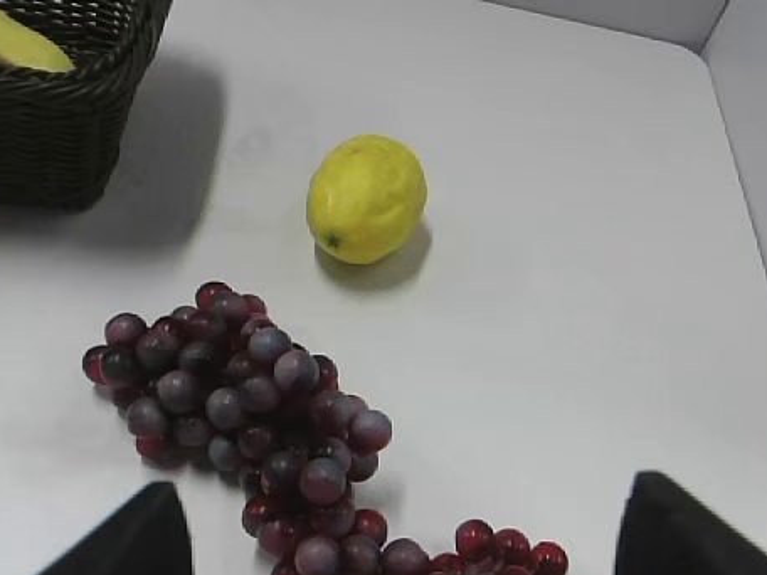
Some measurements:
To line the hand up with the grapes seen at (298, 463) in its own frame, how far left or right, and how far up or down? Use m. Left: 0.040 meters, down: 0.086 meters.
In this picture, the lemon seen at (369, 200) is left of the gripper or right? Left.
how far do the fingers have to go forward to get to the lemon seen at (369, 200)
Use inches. 11.7 inches.
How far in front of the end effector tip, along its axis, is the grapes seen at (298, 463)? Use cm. 17.0 centimeters.
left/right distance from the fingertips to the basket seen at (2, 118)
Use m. Left: 0.172 meters.
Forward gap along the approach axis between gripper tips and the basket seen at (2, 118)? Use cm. 28.0 centimeters.
